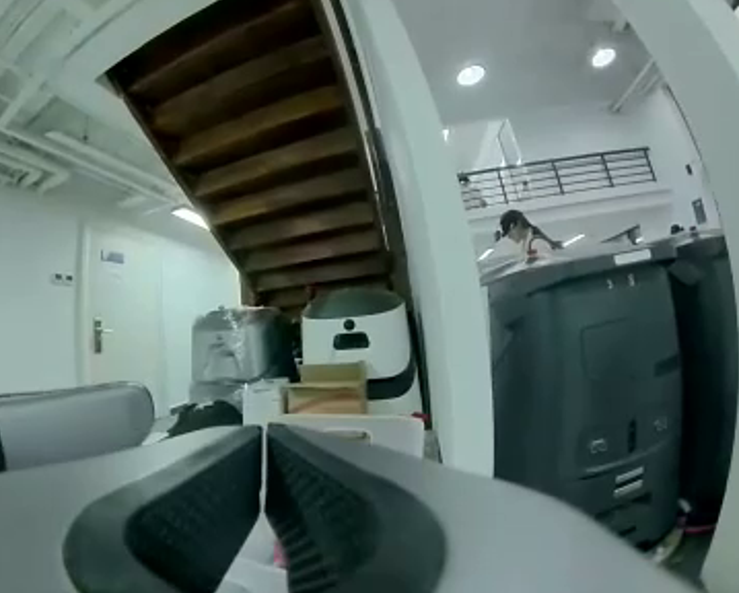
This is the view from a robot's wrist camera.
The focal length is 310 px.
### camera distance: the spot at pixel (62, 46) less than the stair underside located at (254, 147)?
Yes.

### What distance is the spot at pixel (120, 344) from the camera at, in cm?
That's 234.4 centimetres.

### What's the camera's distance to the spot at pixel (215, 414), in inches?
Its depth is about 49.9 inches.

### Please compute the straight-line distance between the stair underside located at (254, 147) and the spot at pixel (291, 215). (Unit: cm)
About 60.0 centimetres, straight-line.

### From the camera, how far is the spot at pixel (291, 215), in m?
Roughly 2.192 metres.

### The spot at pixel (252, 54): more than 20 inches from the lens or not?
Yes.

